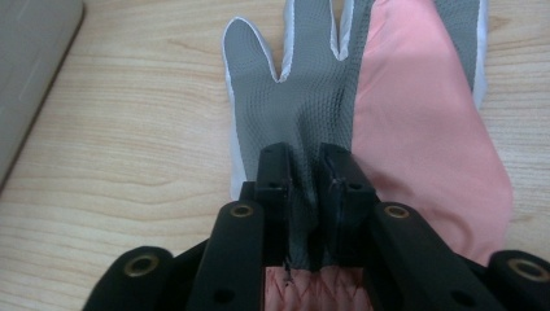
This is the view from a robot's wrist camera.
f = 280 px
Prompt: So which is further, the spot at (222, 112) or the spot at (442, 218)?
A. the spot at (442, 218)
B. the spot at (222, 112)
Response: B

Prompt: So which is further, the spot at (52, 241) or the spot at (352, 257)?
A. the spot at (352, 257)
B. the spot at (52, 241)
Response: B

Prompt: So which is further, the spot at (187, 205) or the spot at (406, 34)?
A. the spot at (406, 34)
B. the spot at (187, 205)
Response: B

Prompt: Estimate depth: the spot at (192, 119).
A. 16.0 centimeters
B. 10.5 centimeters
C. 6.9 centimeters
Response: A

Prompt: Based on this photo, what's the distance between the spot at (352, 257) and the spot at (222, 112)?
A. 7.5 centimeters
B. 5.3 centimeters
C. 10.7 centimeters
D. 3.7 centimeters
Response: C

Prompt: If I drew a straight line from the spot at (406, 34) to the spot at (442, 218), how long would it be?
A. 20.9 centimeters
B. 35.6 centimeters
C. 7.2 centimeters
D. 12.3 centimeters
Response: C

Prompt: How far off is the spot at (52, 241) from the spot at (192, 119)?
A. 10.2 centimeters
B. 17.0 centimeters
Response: A

